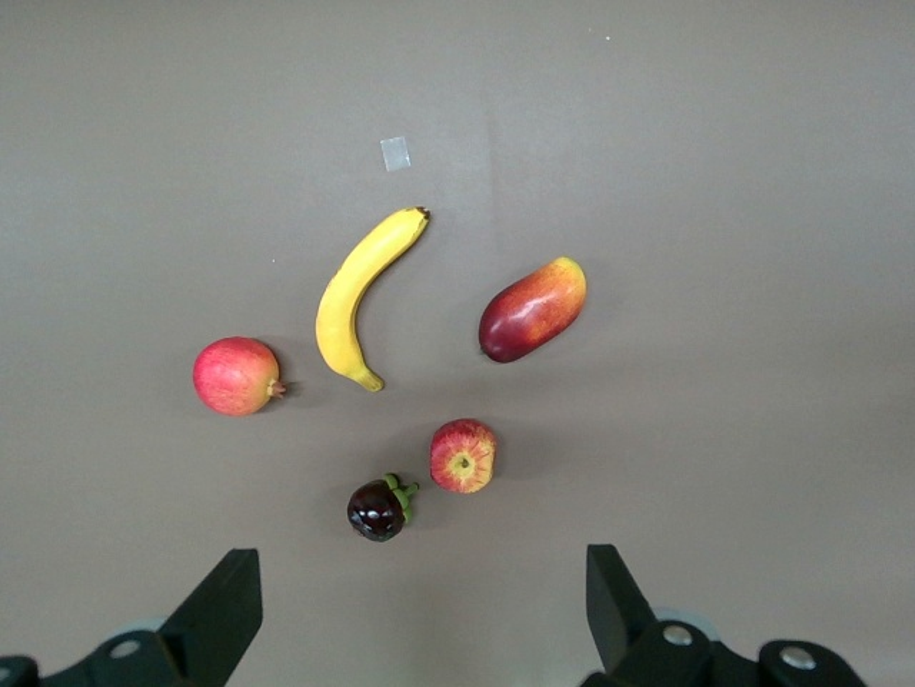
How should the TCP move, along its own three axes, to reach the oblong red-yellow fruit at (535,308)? Right: 77mm / up: 69mm / forward: 353mm.
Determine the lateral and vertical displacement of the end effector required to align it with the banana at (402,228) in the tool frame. Left: 46mm / up: 144mm.
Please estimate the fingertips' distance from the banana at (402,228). About 400mm.
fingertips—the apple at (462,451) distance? About 365mm.
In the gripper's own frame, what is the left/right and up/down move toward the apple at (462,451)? Right: 10mm / down: 66mm.
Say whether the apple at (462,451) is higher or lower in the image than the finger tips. Higher.
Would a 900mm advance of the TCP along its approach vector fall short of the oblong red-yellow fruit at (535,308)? No.
